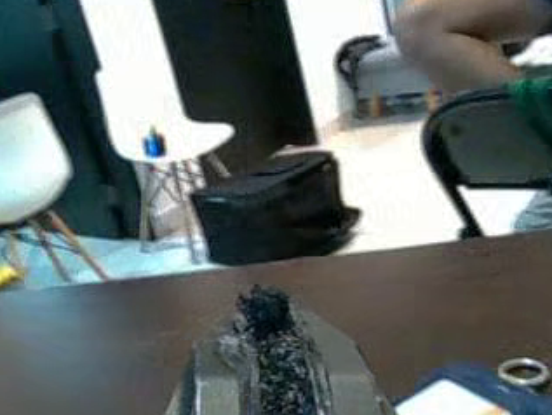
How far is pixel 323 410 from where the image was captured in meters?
0.081

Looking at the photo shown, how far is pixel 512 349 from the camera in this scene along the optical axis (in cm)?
39.8

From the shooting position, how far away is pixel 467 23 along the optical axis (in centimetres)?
110.7

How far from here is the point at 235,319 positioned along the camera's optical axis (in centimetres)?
10.2

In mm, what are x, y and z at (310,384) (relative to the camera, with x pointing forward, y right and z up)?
(85, 4, -21)

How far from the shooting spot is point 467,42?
111.0 centimetres

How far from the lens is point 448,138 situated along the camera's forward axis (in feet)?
2.886

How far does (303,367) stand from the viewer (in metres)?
0.088

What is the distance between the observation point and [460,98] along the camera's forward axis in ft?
2.778

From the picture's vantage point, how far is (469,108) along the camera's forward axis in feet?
2.759
